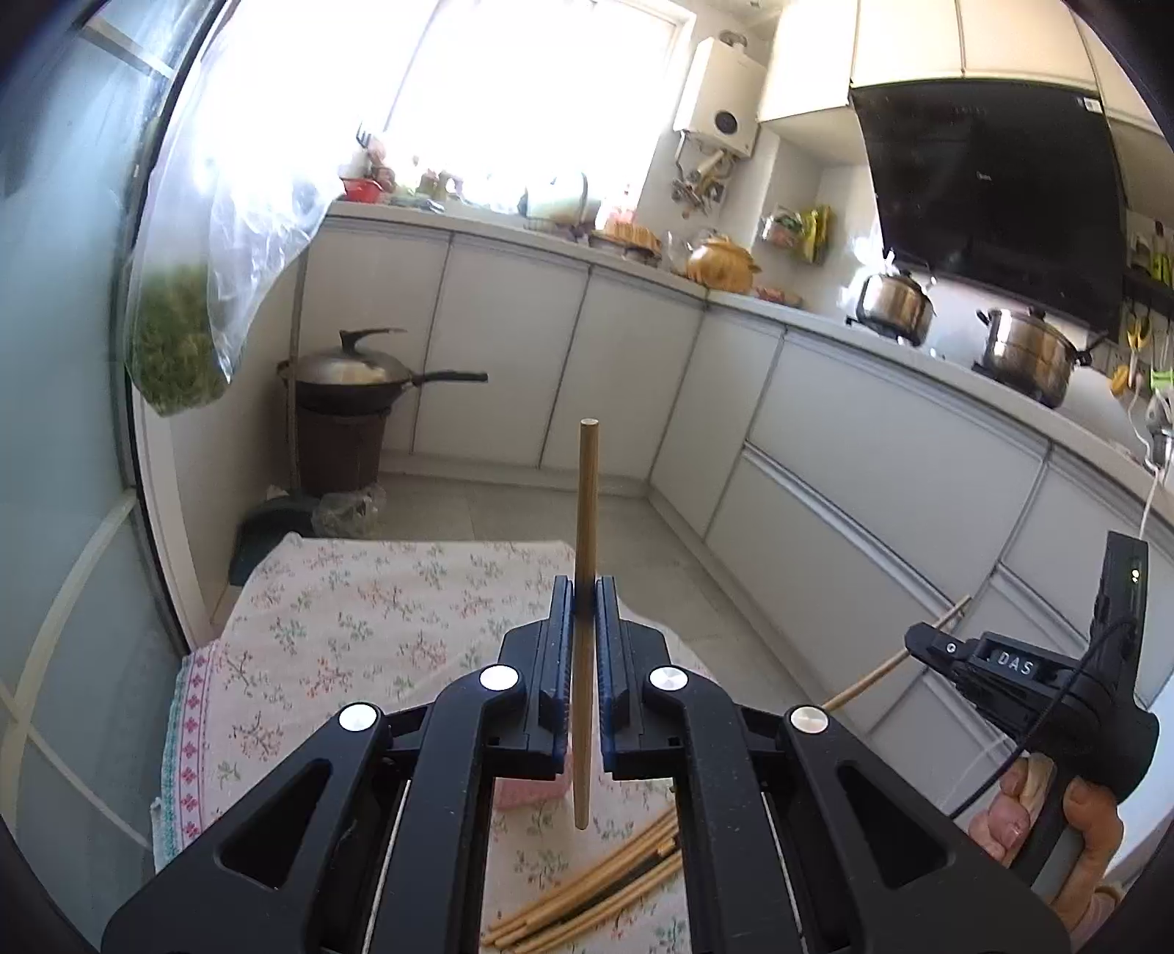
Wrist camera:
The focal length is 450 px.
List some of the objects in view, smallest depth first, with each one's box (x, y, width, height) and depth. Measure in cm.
clear plastic bag: [311, 484, 76, 55]; 82.3 cm
wok with lid: [278, 328, 210, 88]; 85.6 cm
stainless steel pot: [856, 271, 77, 75]; 92.9 cm
brown bucket: [296, 407, 94, 90]; 94.6 cm
red bowl: [342, 178, 41, 25]; 95.5 cm
orange ceramic pot: [686, 236, 75, 58]; 125.0 cm

